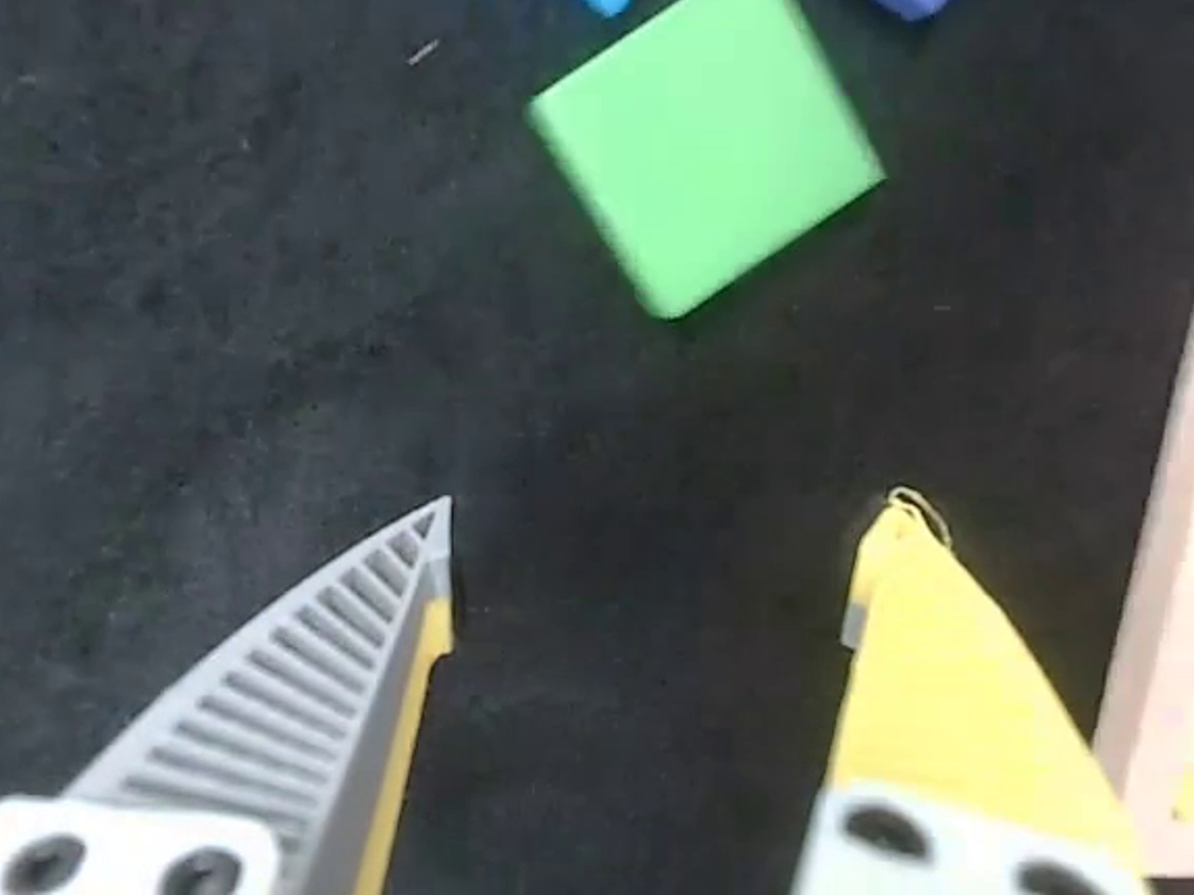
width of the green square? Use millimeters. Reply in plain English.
The green square is approximately 36 millimetres in width.
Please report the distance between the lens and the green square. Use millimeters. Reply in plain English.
The green square lies at roughly 125 millimetres from the camera.
